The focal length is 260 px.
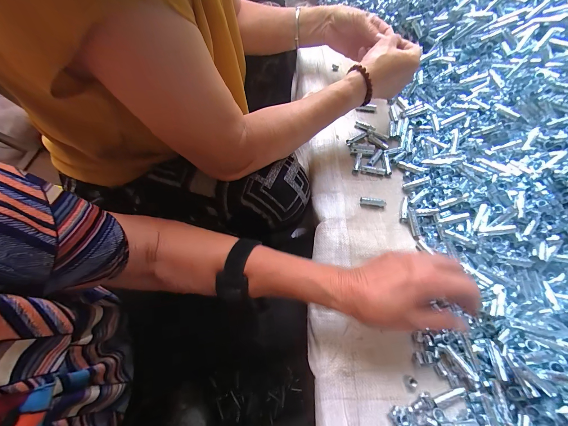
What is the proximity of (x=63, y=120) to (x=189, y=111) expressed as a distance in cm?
17.6

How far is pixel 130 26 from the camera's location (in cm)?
23.4

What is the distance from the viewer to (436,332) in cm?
31.6

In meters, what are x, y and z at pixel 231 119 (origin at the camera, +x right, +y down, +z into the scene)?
(-0.063, -0.113, 0.316)

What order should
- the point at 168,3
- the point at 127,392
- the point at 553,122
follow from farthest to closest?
the point at 553,122 → the point at 127,392 → the point at 168,3

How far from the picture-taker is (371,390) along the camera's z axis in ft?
0.941

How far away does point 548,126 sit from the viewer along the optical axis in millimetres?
384

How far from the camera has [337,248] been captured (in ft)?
1.179

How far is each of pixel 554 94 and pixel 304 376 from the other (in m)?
0.683

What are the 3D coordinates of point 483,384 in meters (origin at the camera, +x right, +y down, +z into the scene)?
(0.219, 0.188, 0.287)

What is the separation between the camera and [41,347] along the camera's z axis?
0.679ft

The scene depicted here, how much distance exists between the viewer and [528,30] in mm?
450

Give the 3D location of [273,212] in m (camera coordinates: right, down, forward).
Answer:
(-0.015, 0.000, 0.378)

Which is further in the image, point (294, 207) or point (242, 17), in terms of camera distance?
point (242, 17)

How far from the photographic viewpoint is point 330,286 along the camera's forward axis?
25.9 centimetres

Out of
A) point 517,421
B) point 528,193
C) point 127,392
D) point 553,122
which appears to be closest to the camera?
point 517,421

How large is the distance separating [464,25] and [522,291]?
50.4cm

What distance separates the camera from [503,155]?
390 millimetres

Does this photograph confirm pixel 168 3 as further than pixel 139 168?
No

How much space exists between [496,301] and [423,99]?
0.380 meters

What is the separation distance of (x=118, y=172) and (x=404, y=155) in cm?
47.1

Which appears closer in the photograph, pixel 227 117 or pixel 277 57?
pixel 227 117

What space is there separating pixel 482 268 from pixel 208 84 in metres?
0.394
